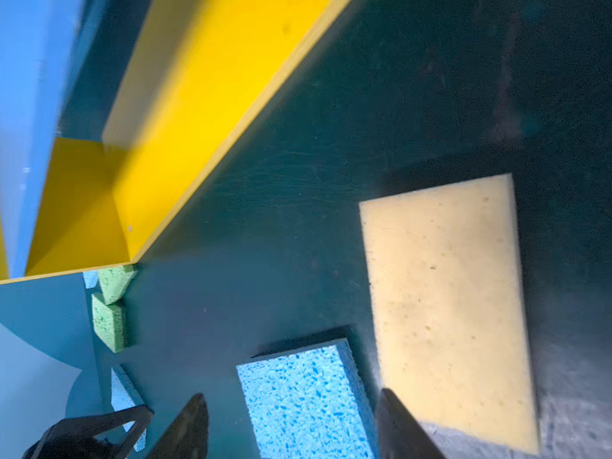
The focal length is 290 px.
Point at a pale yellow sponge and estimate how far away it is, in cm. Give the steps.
Pixel: (450, 311)
Endpoints: (435, 187), (460, 431)
Apparent span = √((460 − 435)² + (431 − 187)²) = 245 px
Physical span ≈ 11.5 cm
Distance from the camera = focal length × physical span / apparent span = 290 × 11.5 / 245 = 13.6 cm
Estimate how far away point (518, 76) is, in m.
0.136
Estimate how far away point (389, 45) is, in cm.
17.3
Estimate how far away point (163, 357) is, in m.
0.417
